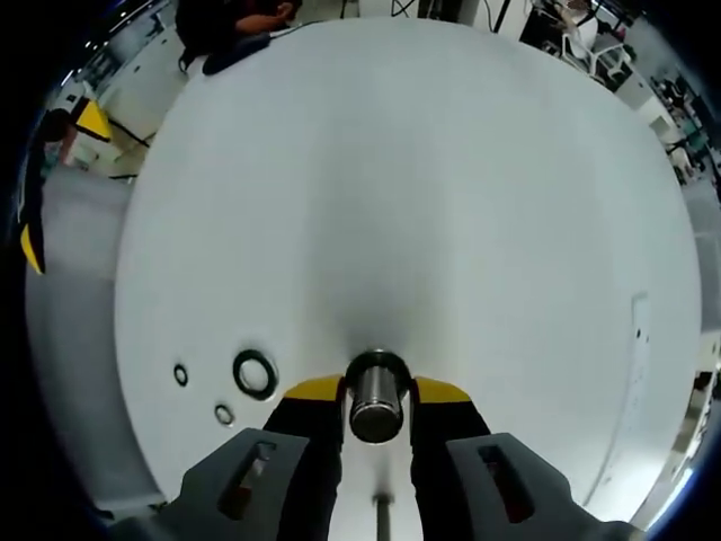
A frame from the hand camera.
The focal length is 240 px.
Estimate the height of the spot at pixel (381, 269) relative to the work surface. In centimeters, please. 0.0
